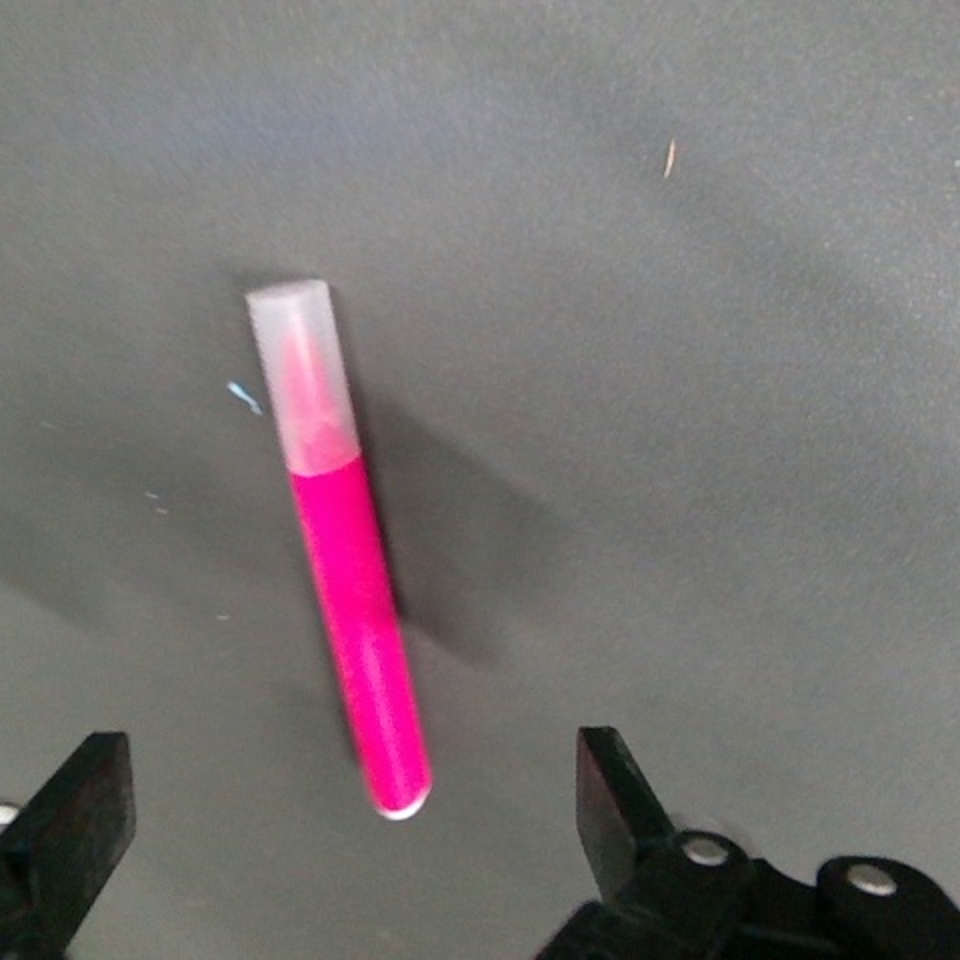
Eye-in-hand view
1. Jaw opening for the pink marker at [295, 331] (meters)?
about 0.016 metres
